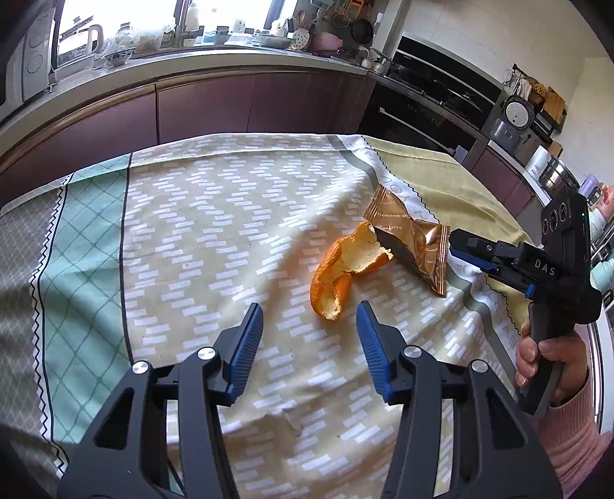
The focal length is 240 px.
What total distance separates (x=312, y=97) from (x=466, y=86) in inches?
51.59

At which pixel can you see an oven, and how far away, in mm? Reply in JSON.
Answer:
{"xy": [422, 112], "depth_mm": 1223}

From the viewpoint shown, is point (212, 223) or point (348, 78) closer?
point (212, 223)

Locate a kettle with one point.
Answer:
[91, 39]

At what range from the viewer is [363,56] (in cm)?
140.1

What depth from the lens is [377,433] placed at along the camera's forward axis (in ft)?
0.343

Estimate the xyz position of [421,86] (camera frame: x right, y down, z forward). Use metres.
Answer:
(0.767, -1.107, 1.203)

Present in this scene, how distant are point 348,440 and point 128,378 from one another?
0.388 ft

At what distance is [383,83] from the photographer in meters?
1.224

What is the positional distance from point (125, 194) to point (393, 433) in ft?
0.958

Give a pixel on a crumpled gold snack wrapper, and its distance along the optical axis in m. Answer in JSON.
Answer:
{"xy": [410, 242], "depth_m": 0.201}

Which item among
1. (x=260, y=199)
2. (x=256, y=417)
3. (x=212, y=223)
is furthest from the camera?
(x=260, y=199)

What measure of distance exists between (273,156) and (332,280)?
7.13 inches

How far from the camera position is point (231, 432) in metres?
0.089

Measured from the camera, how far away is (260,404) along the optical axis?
10.6 cm

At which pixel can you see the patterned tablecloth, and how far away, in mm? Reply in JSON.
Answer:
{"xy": [214, 215], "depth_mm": 187}

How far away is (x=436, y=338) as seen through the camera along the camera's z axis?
0.167 meters

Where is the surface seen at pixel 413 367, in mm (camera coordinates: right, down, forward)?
(36, 42, 69)

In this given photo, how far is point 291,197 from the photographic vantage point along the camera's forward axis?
0.230 m

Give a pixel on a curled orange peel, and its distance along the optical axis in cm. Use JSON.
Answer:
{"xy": [346, 268], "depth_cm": 17.4}

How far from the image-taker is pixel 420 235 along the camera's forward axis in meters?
0.225

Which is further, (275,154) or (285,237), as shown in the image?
(275,154)
